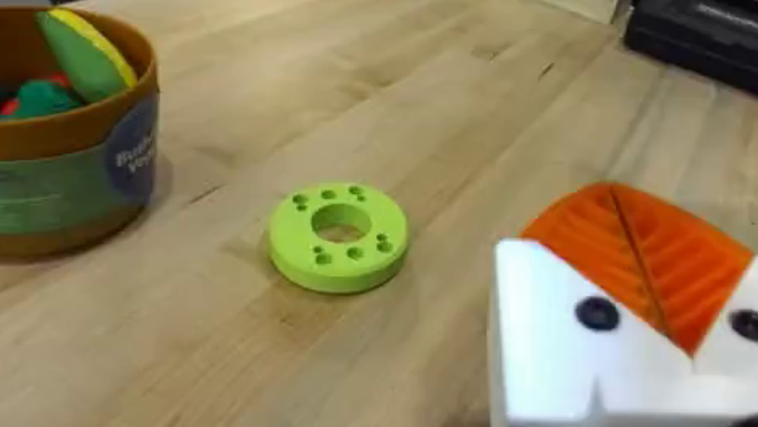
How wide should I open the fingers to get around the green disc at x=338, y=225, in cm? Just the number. 8.0
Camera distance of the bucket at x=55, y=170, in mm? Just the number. 288
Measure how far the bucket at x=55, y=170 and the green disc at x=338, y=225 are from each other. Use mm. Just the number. 154
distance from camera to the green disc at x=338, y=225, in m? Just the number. 0.379
